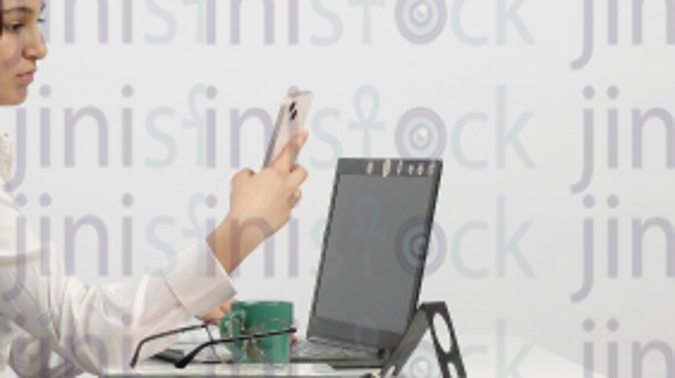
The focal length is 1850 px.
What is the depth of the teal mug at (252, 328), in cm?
219.1
